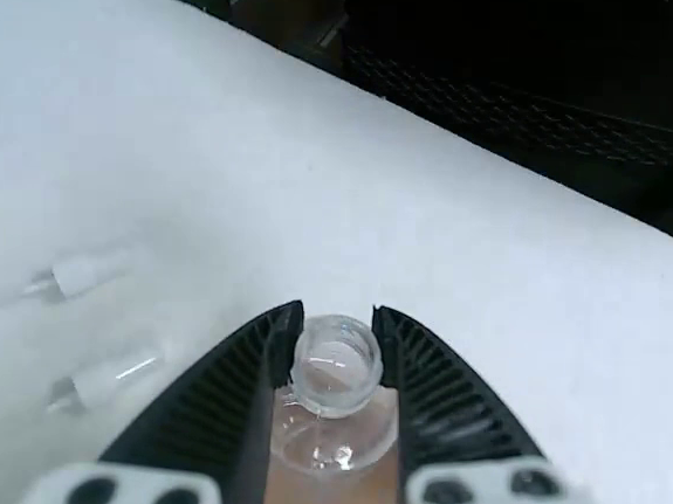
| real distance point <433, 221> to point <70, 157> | 24.7 cm |
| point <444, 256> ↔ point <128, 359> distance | 20.4 cm |
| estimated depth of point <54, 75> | 38.4 cm |
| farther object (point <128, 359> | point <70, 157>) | Point <70, 157> |
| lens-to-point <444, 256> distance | 35.3 cm |
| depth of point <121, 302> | 31.4 cm |
